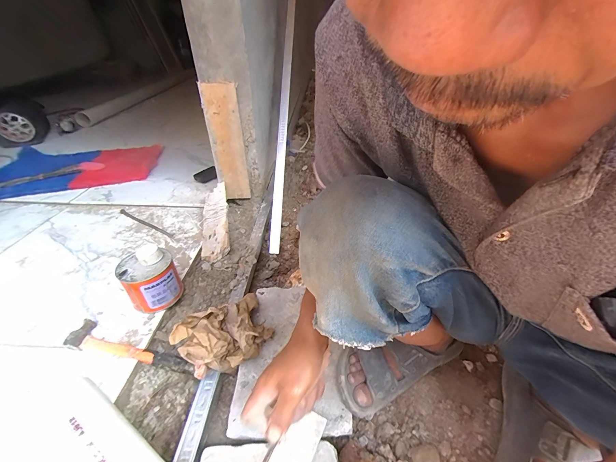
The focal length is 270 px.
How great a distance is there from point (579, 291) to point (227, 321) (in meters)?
0.474

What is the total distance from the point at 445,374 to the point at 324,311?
402 millimetres

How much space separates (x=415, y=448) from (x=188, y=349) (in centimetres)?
38.7

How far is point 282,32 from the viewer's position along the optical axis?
1.153m

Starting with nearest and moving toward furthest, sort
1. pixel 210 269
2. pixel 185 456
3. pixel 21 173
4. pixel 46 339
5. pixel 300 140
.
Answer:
pixel 185 456, pixel 46 339, pixel 210 269, pixel 21 173, pixel 300 140

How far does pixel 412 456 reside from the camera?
42.0cm

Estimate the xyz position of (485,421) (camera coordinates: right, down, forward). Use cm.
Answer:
(28.3, 30.4, 43.6)

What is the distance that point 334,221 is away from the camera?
208 mm

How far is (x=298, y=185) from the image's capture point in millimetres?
1105

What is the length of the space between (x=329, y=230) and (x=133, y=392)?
481mm

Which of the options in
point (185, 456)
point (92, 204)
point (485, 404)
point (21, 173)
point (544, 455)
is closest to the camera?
point (544, 455)

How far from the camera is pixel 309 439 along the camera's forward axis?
0.399 meters

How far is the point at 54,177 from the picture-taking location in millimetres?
999

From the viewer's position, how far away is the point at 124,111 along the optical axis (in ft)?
6.084

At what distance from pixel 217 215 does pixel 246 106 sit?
12.05 inches

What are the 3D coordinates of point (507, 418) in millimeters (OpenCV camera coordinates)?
(295, 277, 405)

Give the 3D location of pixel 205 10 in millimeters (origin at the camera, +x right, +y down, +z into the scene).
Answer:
(-234, -505, 629)

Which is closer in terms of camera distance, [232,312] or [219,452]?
[219,452]

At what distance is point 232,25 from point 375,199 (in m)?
0.671

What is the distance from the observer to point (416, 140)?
0.203 meters

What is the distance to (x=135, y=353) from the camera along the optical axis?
474 mm

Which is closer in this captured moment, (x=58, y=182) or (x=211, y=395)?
(x=211, y=395)

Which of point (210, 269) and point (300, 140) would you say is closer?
point (210, 269)
